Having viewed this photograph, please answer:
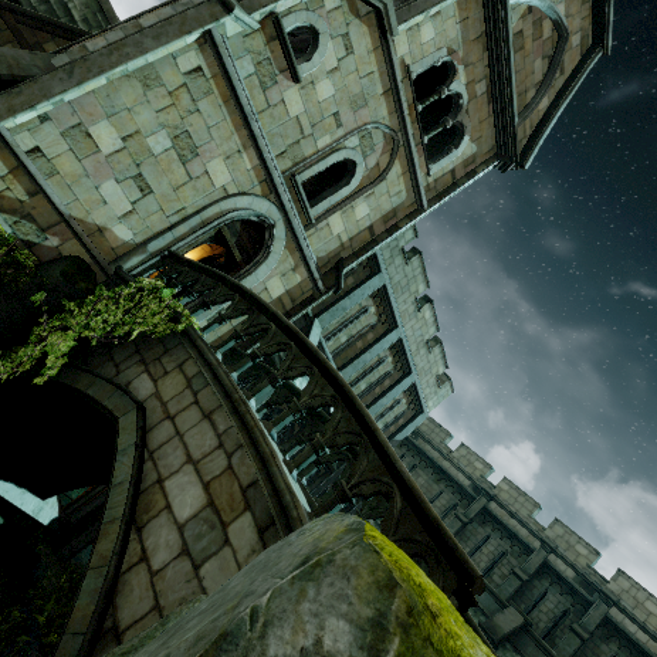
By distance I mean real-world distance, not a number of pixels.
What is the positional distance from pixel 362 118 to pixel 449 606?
41.1ft

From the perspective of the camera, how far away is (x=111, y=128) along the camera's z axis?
874 cm

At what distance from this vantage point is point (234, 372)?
678 centimetres

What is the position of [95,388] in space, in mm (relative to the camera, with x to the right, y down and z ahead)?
(-3664, 909, 7086)

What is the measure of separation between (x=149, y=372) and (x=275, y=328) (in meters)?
2.09

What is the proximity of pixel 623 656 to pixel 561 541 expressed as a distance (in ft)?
14.7

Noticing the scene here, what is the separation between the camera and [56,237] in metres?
9.08

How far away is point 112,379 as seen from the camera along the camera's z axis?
7.02 metres

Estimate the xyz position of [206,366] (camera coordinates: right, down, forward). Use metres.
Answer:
(-1.79, 0.53, 6.64)

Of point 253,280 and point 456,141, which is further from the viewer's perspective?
point 456,141

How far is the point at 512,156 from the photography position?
15.7m

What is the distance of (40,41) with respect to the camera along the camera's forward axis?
49.0 feet

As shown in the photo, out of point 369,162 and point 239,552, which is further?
point 369,162

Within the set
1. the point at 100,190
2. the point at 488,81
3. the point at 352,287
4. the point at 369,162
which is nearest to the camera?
the point at 100,190

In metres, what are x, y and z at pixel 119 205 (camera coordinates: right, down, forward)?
(-4.54, -2.71, 9.49)

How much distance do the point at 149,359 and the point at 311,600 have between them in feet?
21.6

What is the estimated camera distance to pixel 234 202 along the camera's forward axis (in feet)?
35.7

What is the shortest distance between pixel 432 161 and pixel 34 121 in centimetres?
1099

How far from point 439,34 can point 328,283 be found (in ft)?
25.4

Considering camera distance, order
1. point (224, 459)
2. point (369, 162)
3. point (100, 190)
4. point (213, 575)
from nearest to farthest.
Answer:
point (213, 575) → point (224, 459) → point (100, 190) → point (369, 162)

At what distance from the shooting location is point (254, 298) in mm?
7801

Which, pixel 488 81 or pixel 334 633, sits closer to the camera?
pixel 334 633

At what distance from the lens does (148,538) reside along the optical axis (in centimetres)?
504
